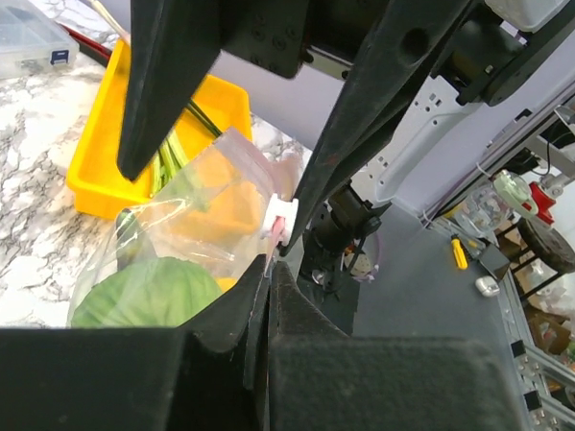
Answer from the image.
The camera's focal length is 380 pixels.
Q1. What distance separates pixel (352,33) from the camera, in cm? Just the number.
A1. 15.0

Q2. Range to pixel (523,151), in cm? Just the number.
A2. 89.2

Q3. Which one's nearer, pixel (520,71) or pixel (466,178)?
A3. pixel (520,71)

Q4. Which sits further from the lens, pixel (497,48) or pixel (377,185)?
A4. pixel (377,185)

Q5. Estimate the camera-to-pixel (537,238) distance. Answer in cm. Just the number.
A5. 168.7

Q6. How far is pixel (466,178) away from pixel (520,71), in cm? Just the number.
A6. 49.3

